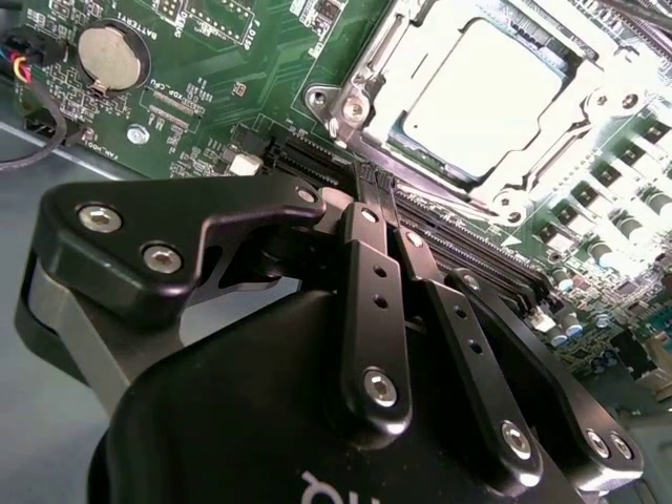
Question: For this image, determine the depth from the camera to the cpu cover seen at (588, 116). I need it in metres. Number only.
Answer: 0.142

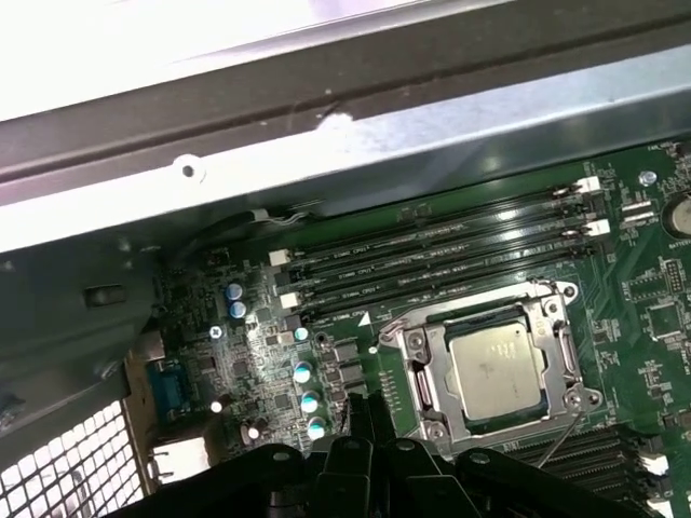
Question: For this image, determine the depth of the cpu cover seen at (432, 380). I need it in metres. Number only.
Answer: 0.208

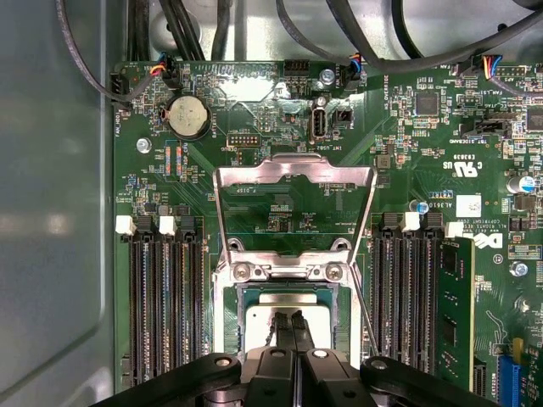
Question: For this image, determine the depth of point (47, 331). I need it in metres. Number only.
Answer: 0.126

